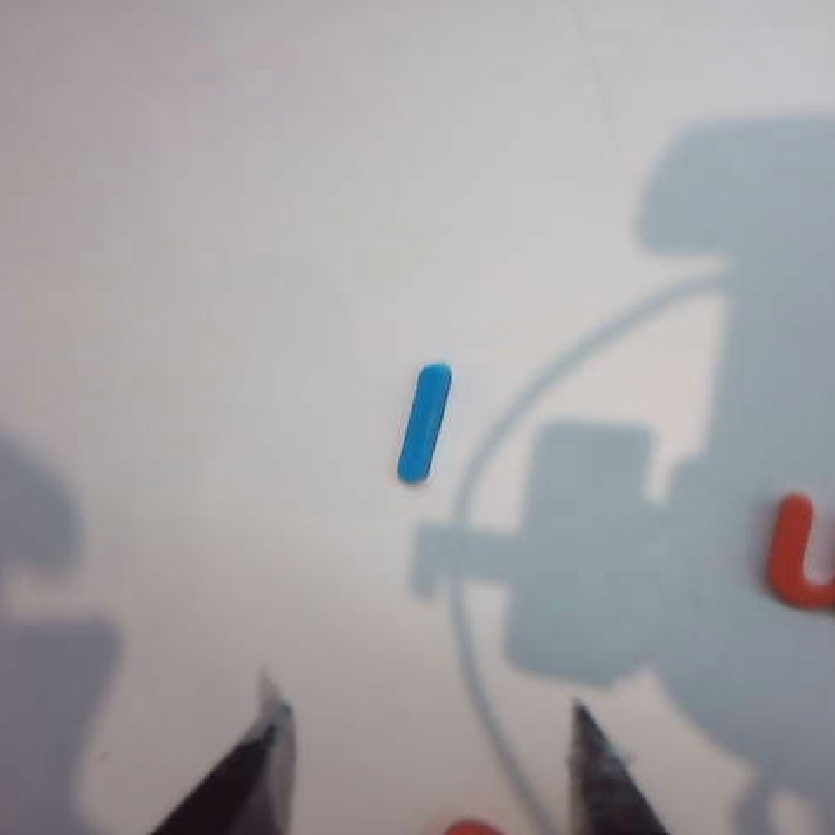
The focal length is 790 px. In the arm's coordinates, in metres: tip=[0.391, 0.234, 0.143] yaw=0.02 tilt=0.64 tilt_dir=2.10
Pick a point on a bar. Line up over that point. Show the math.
Bar: at (427, 423)
Spot straight below the gripper: (620, 569)
Error right in the image ≈ -0.051 m
Error up in the image ≈ 0.035 m
Image right, in the arm's axes = (cos(yaw), sin(yaw)) = (cos(0.02), sin(0.02)) = (1.000, 0.020)
Image up, in the arm's axes = (-sin(yaw), cos(yaw)) = (-0.020, 1.000)
Move = error right × image right + error up × image up = -0.051 × (1.000, 0.020) + 0.035 × (-0.020, 1.000) = (-0.052, 0.034) m
Goal = tip + move = (0.391, 0.234) + (-0.052, 0.034) = (0.339, 0.268) m
Distance to move = √((-0.052)² + 0.034²) = 0.062 m
Lined up to begin with (within 0.02 m)? 0.062 ≥ 0.02, so no
